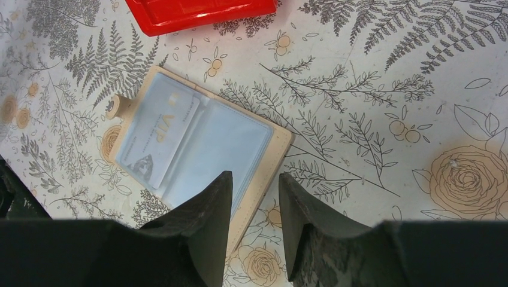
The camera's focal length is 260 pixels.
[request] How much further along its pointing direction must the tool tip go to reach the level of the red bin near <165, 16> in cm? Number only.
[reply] 13.3
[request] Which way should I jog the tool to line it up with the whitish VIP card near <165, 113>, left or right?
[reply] left
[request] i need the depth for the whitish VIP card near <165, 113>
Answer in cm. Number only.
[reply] 23.1
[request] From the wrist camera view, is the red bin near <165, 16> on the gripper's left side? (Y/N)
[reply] Y
